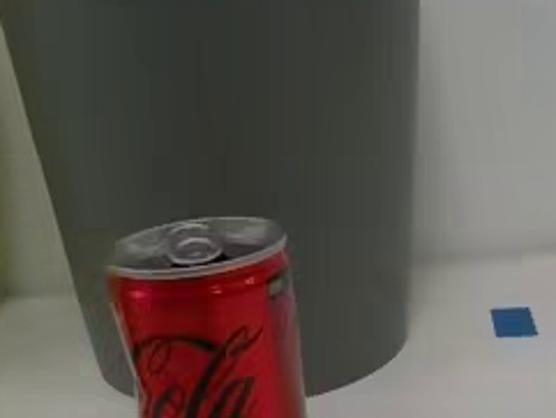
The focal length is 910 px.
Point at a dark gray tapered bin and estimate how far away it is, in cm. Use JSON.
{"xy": [222, 12], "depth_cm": 32.9}
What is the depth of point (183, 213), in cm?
36.4
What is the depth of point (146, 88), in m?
0.34
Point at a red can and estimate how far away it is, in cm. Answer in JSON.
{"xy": [211, 336], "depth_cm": 23.9}
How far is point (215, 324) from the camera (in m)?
0.24
